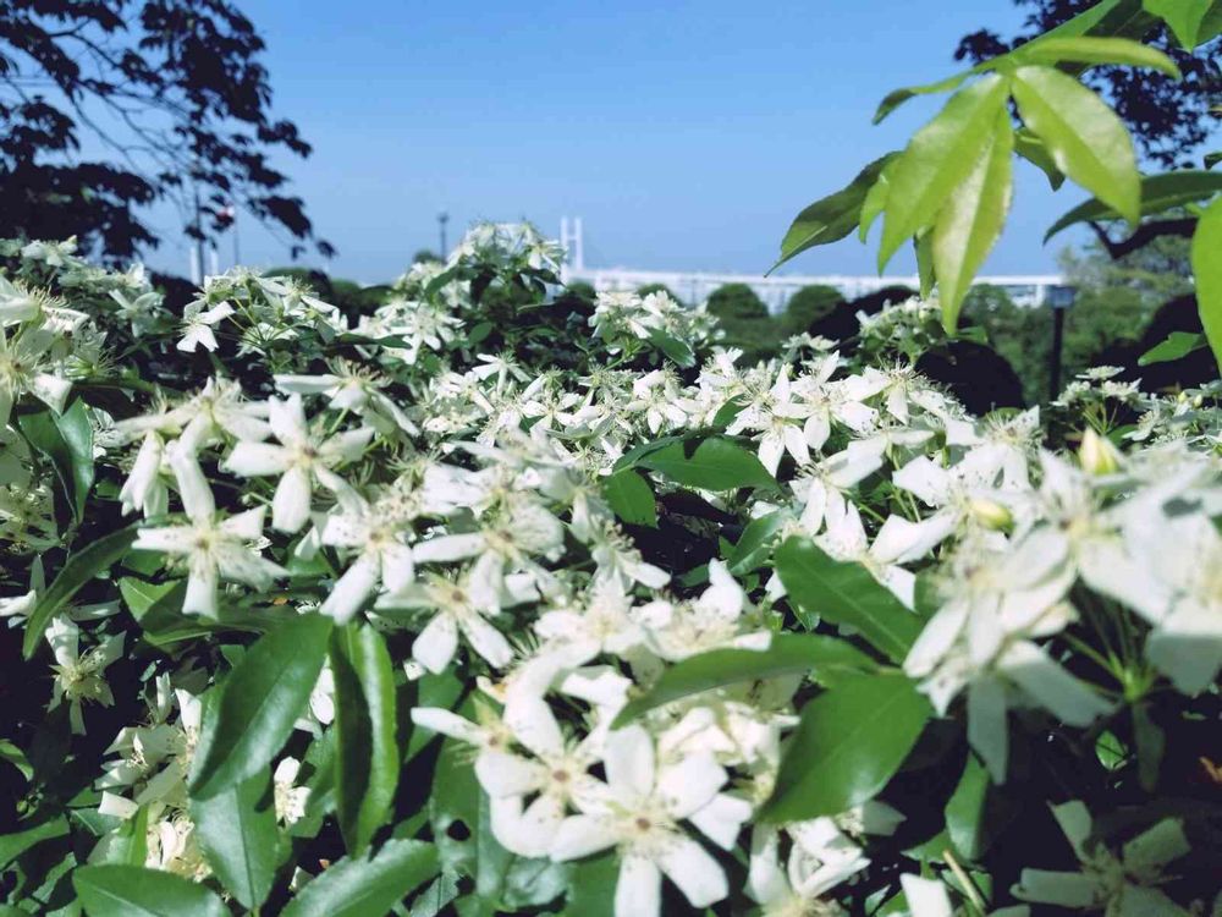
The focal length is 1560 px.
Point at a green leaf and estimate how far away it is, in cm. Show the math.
Position in the image: (752, 668)
Opposite edges: (620, 712), (864, 653)
Span in pixels = √((864 − 620)² + (712 − 653)²) = 251 px
Actual span ≈ 6.2 cm
Distance from the camera = focal length × actual span ÷ span in pixels = 1560 × 6.2 ÷ 251 = 38.5 cm
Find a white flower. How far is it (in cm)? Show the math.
Position in the image: (209, 541)
Opposite edges: (170, 454), (256, 588)
Span in pixels = √((256 − 170)² + (588 − 454)²) = 159 px
Actual span ≈ 4.2 cm
Distance from the camera = focal length × actual span ÷ span in pixels = 1560 × 4.2 ÷ 159 = 41.2 cm
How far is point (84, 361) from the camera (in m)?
0.47
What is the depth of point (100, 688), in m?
0.45
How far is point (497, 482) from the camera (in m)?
0.41
